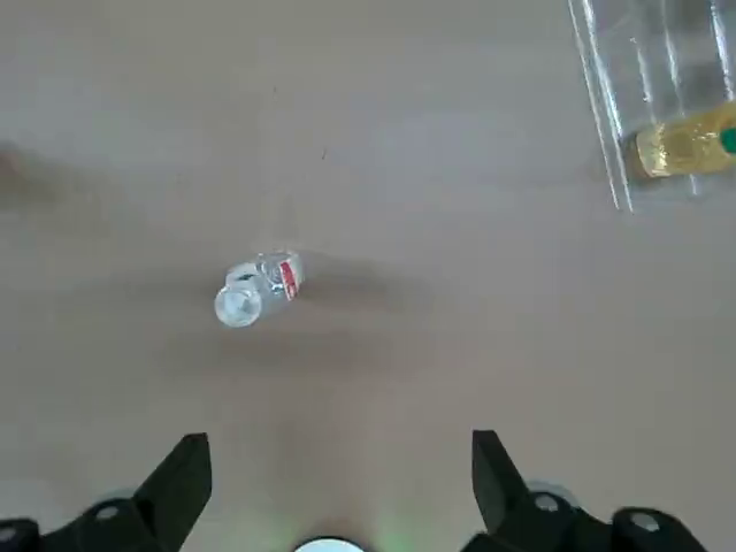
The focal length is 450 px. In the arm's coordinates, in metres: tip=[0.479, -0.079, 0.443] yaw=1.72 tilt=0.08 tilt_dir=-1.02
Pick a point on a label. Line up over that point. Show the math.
Label: at (288, 275)
Spot straight below the gripper: (389, 269)
Offset right in the image ≈ -0.106 m
Offset up in the image ≈ 0.009 m
Image right, in the arm's axes = (cos(yaw), sin(yaw)) = (cos(1.72), sin(1.72)) = (-0.149, 0.989)
Image up, in the arm's axes = (-sin(yaw), cos(yaw)) = (-0.989, -0.149)
Move = offset right × image right + offset up × image up = -0.106 × (-0.149, 0.989) + 0.009 × (-0.989, -0.149) = (0.007, -0.106) m
Goal = tip + move = (0.479, -0.079) + (0.007, -0.106) = (0.486, -0.185) m
Distance to move = √(0.007² + (-0.106)²) = 0.106 m
Lined up to begin with (within 0.02 m)? 0.106 ≥ 0.02, so no
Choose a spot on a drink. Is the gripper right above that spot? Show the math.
Drink: at (261, 286)
Spot straight below the gripper: (389, 269)
Offset right in the image ≈ -0.117 m
Offset up in the image ≈ 0.006 m, after correcting for the viewing angle (in raw pixels, the point is below the landing spot)
Image right, in the arm's axes = (cos(yaw), sin(yaw)) = (cos(1.72), sin(1.72)) = (-0.149, 0.989)
Image up, in the arm's axes = (-sin(yaw), cos(yaw)) = (-0.989, -0.149)
Move = offset right × image right + offset up × image up = -0.117 × (-0.149, 0.989) + 0.006 × (-0.989, -0.149) = (0.011, -0.117) m
Goal = tip + move = (0.479, -0.079) + (0.011, -0.117) = (0.490, -0.196) m
Distance to move = √(0.011² + (-0.117)²) = 0.118 m
Lined up (within 0.02 m)? 0.118 ≥ 0.02, so no
